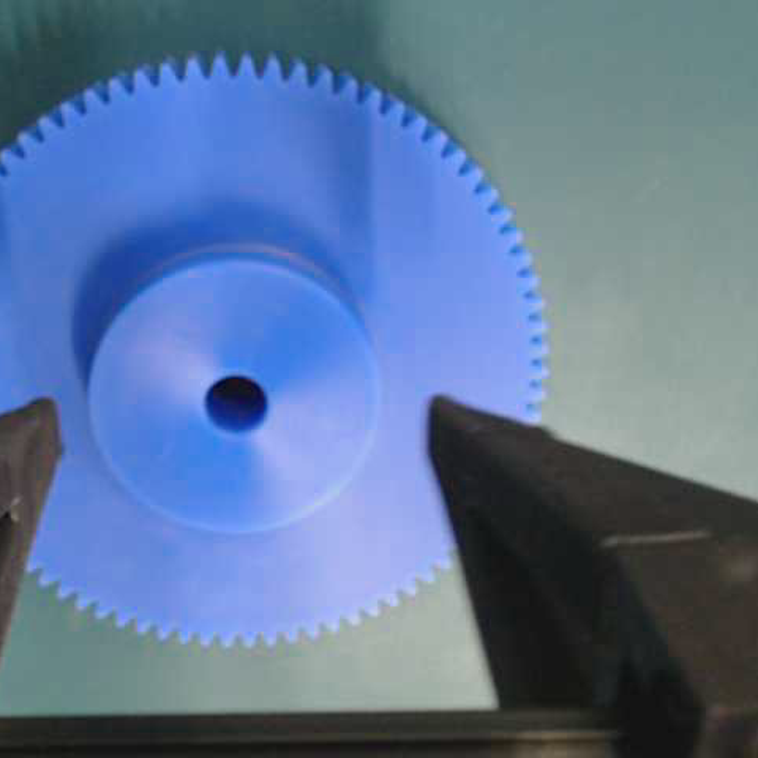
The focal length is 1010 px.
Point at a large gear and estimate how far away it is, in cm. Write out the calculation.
Pixel: (232, 395)
Edges: (71, 101), (409, 591)
Apparent size = √((409 − 71)² + (591 − 101)²) = 595 px
Physical size ≈ 12.5 cm
Depth = focal length × physical size / apparent size = 1010 × 12.5 / 595 = 21.2 cm
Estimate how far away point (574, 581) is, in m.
0.104
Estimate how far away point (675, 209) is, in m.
0.206
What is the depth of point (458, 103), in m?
0.197
